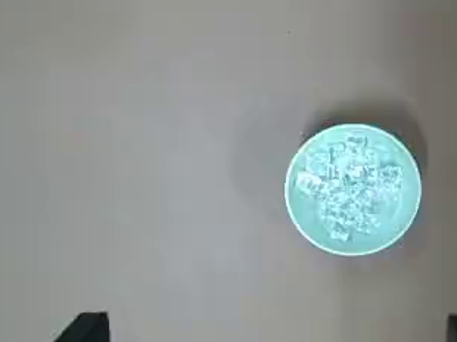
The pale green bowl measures 0.137 m across.
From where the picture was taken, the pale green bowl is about 0.596 m away.
